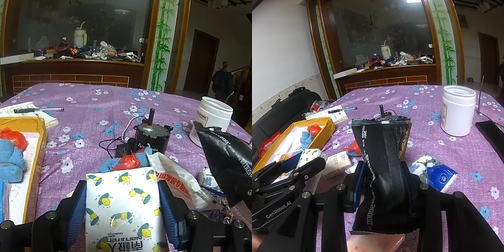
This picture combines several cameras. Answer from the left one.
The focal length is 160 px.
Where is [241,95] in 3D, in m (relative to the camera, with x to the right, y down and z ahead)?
(2.469, -0.714, 2.753)

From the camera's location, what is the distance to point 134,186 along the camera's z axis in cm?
10.4

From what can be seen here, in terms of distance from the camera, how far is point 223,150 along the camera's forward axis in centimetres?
12.7

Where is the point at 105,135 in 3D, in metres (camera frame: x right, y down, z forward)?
(-0.042, 0.019, 0.333)

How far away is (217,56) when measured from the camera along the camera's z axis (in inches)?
158.22

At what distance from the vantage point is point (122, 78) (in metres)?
1.186

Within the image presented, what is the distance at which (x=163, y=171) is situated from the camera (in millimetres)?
204

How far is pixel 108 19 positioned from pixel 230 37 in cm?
464.9

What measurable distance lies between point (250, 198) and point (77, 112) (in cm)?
41.4

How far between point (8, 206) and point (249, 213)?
0.848 feet

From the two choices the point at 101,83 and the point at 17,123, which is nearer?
the point at 17,123

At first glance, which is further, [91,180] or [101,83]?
[101,83]

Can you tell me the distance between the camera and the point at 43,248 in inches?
1.79

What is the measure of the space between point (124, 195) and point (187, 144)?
0.945ft

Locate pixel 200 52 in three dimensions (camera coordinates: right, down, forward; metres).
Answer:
(2.189, -2.241, 4.093)

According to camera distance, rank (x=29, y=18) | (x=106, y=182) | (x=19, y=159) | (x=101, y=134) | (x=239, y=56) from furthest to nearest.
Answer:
(x=239, y=56) → (x=29, y=18) → (x=101, y=134) → (x=19, y=159) → (x=106, y=182)

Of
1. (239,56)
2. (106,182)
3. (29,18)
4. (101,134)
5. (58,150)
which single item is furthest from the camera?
(239,56)

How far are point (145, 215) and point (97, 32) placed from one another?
136.6 centimetres

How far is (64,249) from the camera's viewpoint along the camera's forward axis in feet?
0.184

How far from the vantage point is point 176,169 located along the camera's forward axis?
180mm

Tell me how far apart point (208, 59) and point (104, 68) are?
437.1cm

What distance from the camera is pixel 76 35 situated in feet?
3.812

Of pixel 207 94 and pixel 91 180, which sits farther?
pixel 207 94
